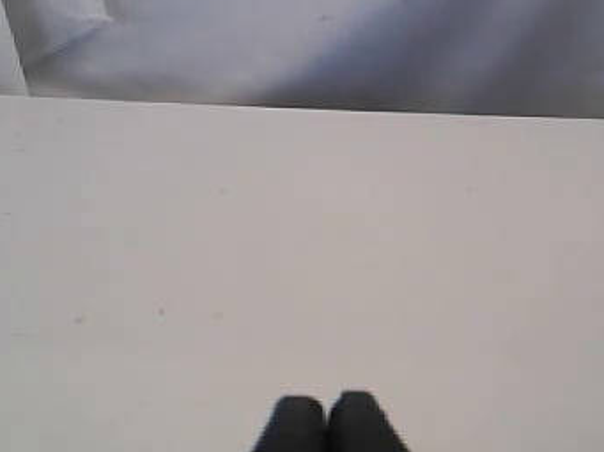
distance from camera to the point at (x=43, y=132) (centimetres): 65.6
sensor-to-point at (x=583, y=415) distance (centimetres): 39.0
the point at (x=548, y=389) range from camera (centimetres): 40.6
